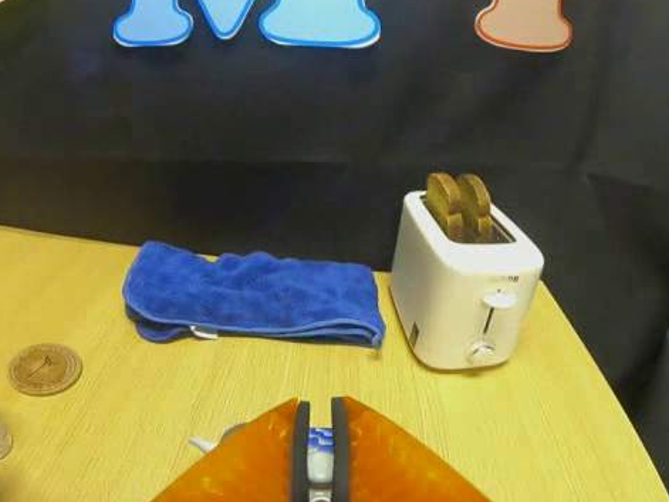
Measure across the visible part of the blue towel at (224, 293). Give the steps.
Real size: about 32.9 cm
Endpoints: (124, 291), (376, 298)
Size in the image = sqrt((376 - 124)^2 + (298 - 291)^2) = 252 px
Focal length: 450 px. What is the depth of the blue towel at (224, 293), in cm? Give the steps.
Depth = focal length * real size / size in the image = 450 * 32.9 / 252 = 58.8 cm
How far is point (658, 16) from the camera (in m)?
0.48
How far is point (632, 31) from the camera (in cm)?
51.4
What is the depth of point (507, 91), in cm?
57.9
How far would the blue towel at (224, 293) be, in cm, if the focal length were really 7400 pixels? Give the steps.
Depth = focal length * real size / size in the image = 7400 * 32.9 / 252 = 966.1 cm
